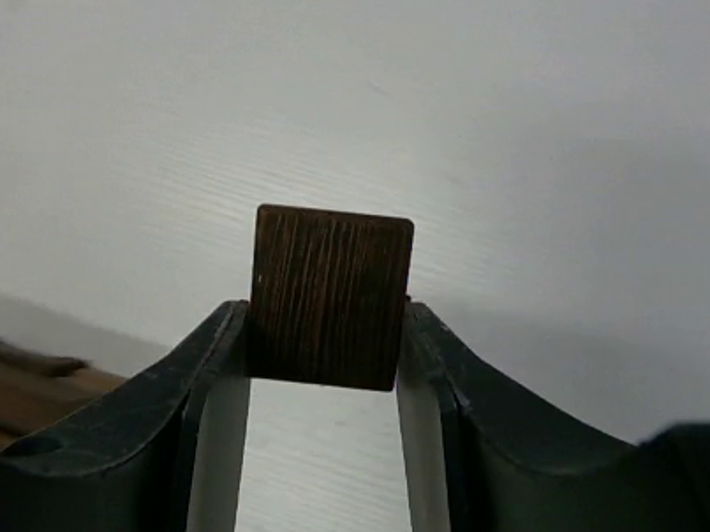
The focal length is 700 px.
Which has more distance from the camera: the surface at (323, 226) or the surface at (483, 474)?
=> the surface at (323, 226)
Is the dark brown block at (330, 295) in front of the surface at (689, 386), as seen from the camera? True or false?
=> true
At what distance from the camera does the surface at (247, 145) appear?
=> around 30 centimeters
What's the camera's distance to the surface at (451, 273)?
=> around 28 centimeters
